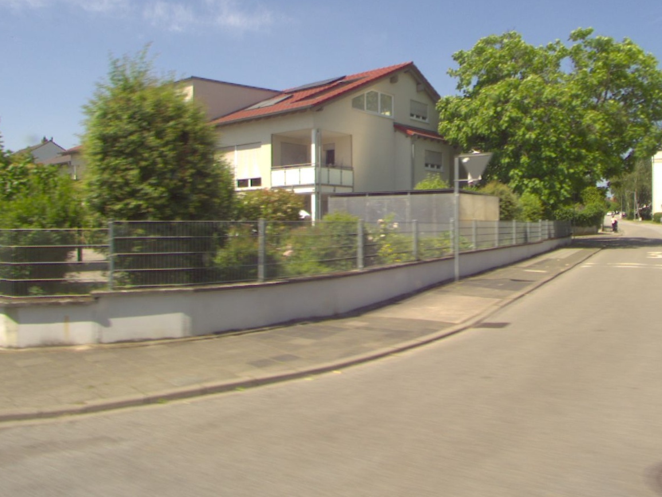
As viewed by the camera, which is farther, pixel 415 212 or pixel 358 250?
pixel 415 212

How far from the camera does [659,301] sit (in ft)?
33.6

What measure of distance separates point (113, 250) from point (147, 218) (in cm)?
60

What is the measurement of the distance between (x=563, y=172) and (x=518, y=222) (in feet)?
16.9

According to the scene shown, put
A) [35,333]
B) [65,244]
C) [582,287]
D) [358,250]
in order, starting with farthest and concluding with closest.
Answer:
[582,287] → [358,250] → [65,244] → [35,333]

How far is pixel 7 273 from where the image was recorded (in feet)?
26.7

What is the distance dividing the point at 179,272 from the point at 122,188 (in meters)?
1.45

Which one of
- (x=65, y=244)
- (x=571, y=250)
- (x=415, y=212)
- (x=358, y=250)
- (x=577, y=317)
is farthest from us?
(x=571, y=250)

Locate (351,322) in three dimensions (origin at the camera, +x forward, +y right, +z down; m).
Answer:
(8.85, 0.34, 1.11)

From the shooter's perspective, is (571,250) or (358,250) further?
(571,250)

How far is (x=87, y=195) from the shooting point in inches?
294

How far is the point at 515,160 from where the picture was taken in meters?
29.1

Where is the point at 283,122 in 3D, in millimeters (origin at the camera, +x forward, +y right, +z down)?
(27605, -2287, -5929)

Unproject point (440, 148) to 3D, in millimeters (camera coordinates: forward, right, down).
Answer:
(32382, 6449, -5650)

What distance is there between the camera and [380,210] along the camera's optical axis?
2010 centimetres

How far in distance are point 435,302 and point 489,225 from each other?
24.0ft

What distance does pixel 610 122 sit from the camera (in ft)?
86.8

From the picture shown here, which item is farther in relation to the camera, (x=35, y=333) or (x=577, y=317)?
(x=577, y=317)

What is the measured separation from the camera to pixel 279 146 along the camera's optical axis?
2858 centimetres

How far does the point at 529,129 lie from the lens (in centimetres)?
3076

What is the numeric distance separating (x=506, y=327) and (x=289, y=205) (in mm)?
5422

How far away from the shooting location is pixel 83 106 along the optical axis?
7997mm

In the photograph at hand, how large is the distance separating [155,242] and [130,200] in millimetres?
643
